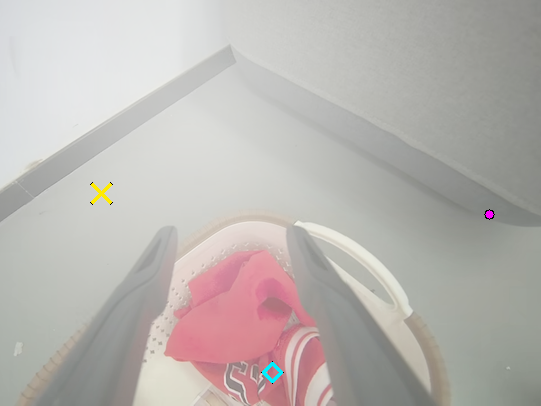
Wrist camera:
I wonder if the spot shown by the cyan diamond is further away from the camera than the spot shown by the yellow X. nope
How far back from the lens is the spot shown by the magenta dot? 39.0cm
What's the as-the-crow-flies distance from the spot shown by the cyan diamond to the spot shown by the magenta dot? 34.5cm
